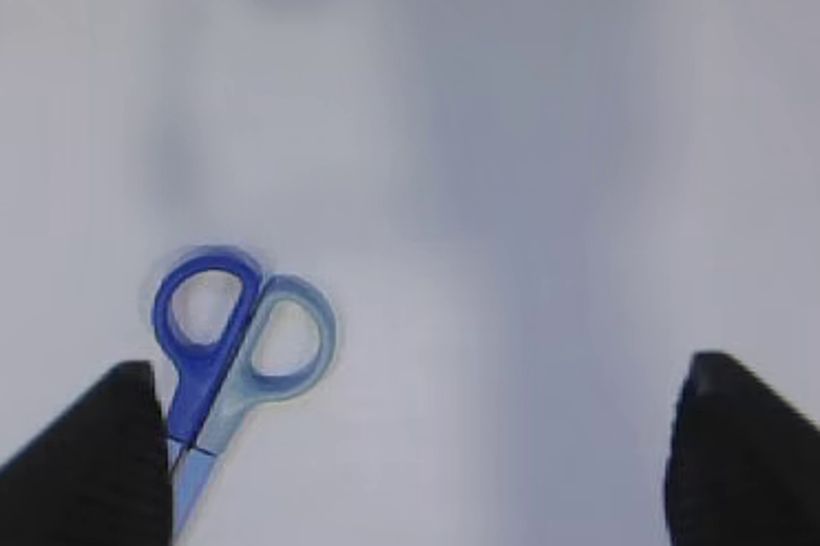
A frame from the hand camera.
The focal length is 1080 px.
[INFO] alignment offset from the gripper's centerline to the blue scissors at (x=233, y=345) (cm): left by 5.0, then down by 10.7
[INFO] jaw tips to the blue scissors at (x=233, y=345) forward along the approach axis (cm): 16.6
